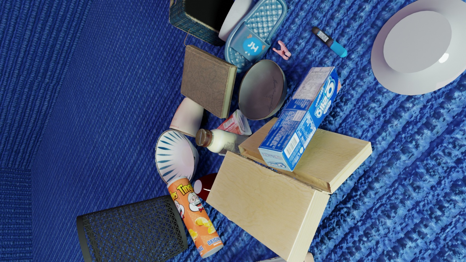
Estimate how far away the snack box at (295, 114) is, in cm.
62.9
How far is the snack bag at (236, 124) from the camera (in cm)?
88.8
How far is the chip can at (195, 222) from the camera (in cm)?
88.0
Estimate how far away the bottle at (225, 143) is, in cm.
79.1
